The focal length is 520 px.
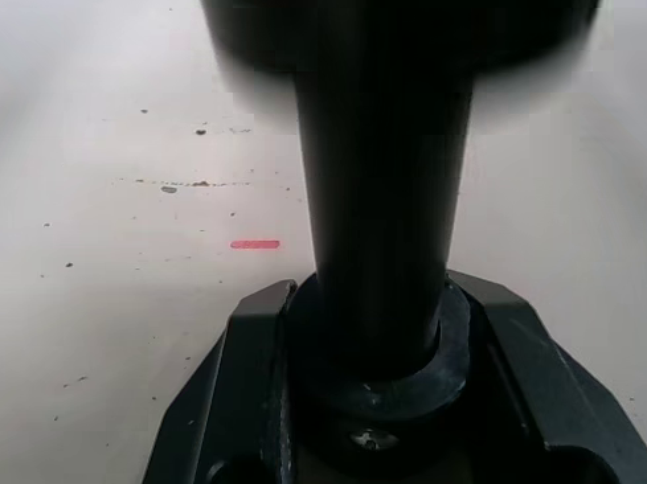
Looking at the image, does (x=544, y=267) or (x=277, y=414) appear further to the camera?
(x=544, y=267)

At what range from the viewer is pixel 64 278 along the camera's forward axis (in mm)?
109

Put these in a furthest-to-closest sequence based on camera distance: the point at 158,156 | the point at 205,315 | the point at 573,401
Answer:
the point at 158,156 → the point at 205,315 → the point at 573,401

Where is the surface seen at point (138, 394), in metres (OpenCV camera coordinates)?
(-0.033, 0.027, 0.090)

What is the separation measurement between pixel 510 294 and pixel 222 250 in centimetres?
6.2

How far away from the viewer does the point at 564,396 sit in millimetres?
62

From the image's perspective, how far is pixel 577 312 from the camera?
0.10 metres

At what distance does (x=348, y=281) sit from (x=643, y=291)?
7.1cm

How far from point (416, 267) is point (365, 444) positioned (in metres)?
0.03

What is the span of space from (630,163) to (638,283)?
36mm

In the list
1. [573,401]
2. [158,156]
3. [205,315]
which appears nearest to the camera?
[573,401]

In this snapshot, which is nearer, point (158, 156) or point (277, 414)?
point (277, 414)

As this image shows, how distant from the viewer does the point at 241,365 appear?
0.07 meters

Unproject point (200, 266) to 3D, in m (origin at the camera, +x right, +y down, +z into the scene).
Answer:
(-0.027, 0.005, 0.110)

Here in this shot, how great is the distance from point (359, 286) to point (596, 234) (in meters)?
0.07

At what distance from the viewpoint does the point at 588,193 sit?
11.8cm

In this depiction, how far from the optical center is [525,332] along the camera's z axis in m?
0.07

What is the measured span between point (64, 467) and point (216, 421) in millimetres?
40

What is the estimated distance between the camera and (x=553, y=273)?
0.10 metres

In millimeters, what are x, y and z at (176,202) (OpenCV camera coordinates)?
(-35, -10, 123)

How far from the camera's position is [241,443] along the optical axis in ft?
0.19

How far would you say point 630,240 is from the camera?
109 millimetres
